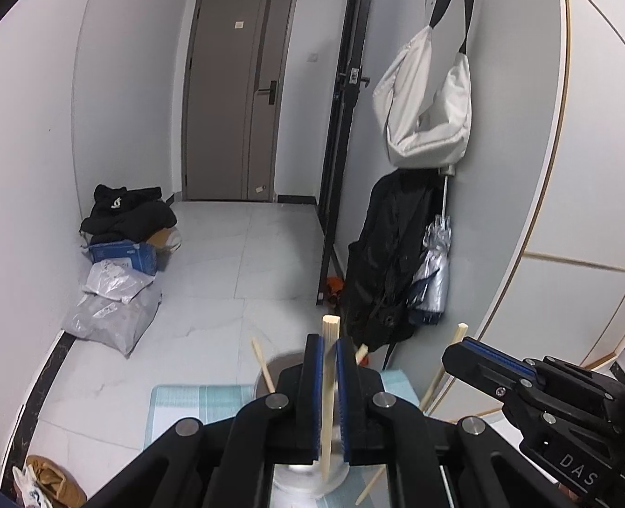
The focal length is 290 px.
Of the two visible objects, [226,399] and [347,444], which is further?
[226,399]

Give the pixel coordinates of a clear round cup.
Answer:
(311, 481)

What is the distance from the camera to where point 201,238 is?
1837 millimetres

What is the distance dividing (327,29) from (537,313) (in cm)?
251.4

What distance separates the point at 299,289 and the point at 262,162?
1.457 meters

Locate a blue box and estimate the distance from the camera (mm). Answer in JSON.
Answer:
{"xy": [124, 255], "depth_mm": 1126}

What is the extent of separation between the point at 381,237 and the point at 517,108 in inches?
14.51

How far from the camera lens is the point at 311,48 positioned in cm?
196.9

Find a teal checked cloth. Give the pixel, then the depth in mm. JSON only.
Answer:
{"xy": [187, 407], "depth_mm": 374}

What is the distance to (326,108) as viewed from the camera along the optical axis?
88.32 inches

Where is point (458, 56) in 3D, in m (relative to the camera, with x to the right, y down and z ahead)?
(0.287, -0.412, 0.429)

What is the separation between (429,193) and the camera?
1.791ft

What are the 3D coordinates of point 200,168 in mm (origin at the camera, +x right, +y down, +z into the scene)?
(-1011, -778, 2385)

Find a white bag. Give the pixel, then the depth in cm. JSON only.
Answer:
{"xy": [425, 110], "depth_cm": 48.5}

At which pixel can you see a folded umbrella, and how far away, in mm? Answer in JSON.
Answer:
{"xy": [432, 278], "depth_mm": 533}

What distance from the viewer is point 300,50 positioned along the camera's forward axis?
197.6 cm

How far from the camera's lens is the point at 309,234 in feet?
6.709

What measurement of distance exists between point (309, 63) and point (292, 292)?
6.251ft

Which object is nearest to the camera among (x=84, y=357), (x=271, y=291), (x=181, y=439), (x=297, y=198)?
(x=181, y=439)

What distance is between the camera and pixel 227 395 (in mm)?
409

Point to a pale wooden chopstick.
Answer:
(328,423)

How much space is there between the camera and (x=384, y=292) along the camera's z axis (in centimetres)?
61.0
